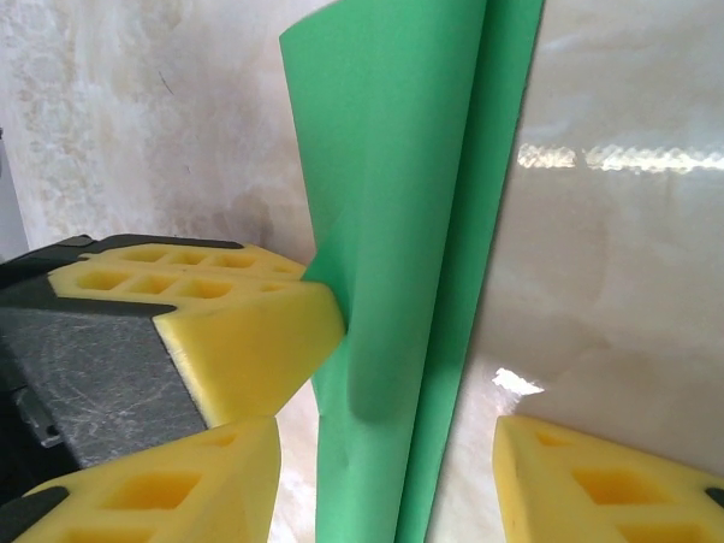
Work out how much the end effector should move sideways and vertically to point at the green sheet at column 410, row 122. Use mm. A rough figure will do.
4 mm right and 58 mm up, roughly.

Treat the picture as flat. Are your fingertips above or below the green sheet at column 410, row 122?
In the picture, the fingertips are below the green sheet at column 410, row 122.

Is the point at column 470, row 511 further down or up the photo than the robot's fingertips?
The point at column 470, row 511 is further down in the photo.

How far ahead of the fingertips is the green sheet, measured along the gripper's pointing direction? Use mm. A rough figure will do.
Something like 14 mm.

